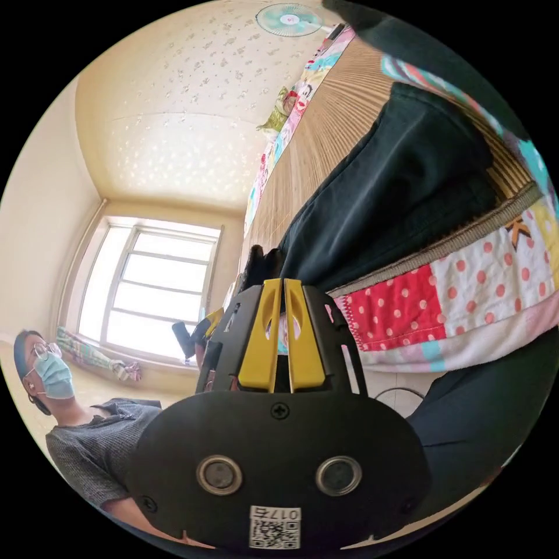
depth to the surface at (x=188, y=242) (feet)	7
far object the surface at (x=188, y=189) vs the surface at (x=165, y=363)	surface at (x=188, y=189)
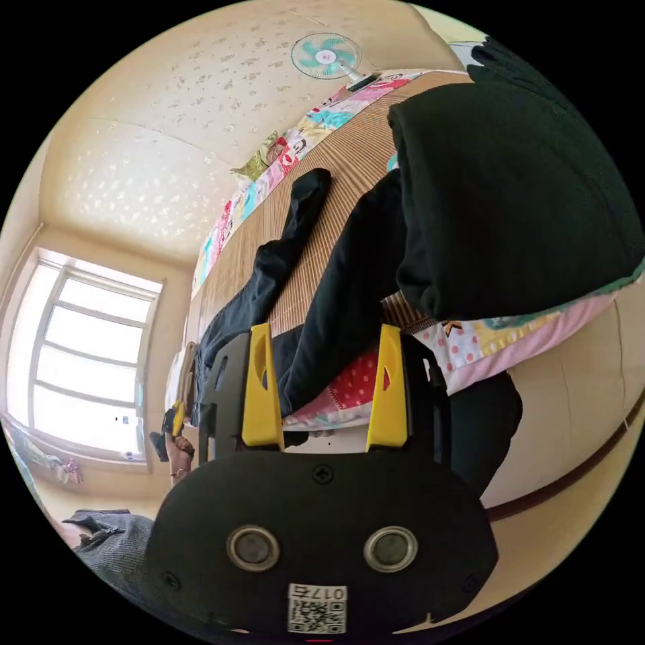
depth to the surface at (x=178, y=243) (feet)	5
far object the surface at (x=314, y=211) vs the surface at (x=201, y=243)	surface at (x=201, y=243)
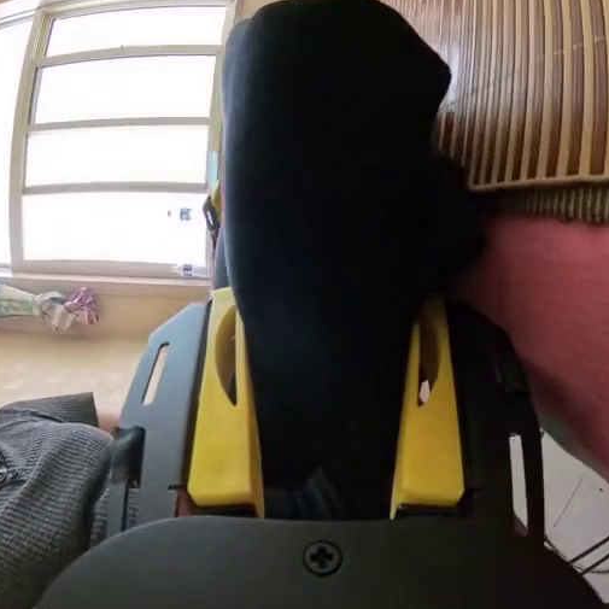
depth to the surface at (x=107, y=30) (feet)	5
